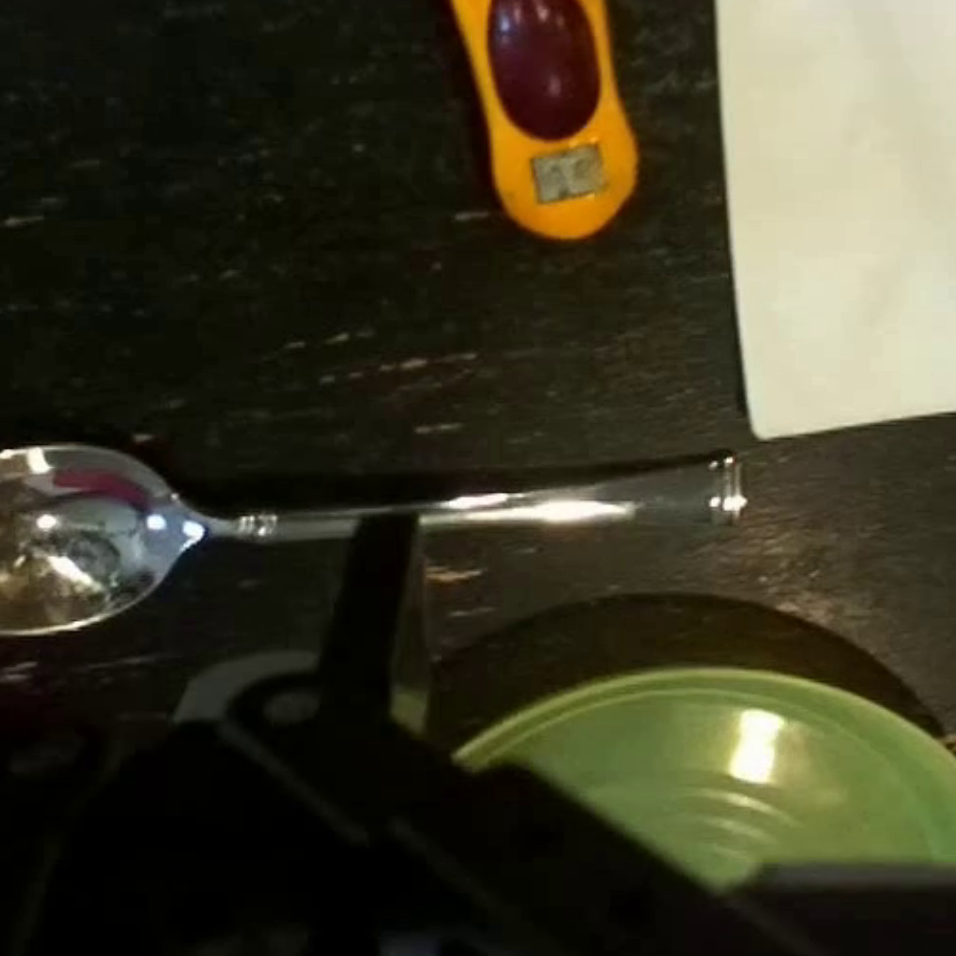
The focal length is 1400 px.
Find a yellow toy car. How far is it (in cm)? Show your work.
Pixel: (543, 62)
Edge pixels: (475, 72), (609, 41)
Size in the image = sqrt((609 - 475)**2 + (72 - 41)**2) = 138 px
Physical size ~ 2.8 cm
Distance from the camera = focal length * physical size / size in the image = 1400 * 2.8 / 138 = 28.4 cm
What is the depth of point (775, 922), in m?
0.08
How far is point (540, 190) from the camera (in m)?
0.29
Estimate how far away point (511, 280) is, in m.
0.32
